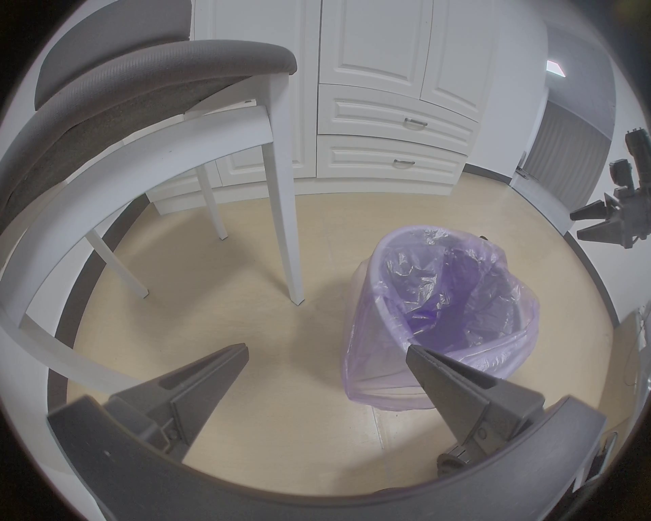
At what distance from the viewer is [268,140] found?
15.1cm

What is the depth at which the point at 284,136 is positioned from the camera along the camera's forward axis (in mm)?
160

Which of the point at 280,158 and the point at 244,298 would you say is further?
the point at 244,298

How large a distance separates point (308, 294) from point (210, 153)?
369 millimetres

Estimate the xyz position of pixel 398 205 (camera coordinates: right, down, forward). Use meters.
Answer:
(0.340, -0.259, 0.751)

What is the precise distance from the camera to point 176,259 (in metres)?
0.492

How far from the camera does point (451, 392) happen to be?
0.161 feet

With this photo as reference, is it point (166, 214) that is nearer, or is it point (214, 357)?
point (214, 357)

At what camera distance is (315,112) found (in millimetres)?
500

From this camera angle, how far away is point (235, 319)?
0.381m

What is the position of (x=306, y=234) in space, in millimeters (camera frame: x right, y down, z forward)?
(-61, -89, 586)

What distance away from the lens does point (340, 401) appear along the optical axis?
28.0 centimetres

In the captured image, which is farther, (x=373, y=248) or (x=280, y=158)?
(x=373, y=248)

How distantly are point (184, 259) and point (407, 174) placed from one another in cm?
98.9

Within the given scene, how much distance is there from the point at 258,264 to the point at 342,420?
1.439 feet

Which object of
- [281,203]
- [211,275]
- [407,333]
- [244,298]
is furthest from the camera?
[211,275]

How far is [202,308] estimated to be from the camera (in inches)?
15.34

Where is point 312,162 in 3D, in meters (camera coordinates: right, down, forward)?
(-0.049, -0.397, 0.652)

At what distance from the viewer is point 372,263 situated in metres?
0.196

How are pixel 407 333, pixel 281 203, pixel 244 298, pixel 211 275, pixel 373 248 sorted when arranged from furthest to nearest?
pixel 373 248 > pixel 211 275 > pixel 244 298 > pixel 281 203 > pixel 407 333

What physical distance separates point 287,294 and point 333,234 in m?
0.265

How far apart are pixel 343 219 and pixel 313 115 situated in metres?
0.401

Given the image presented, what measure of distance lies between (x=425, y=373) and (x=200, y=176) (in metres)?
0.572
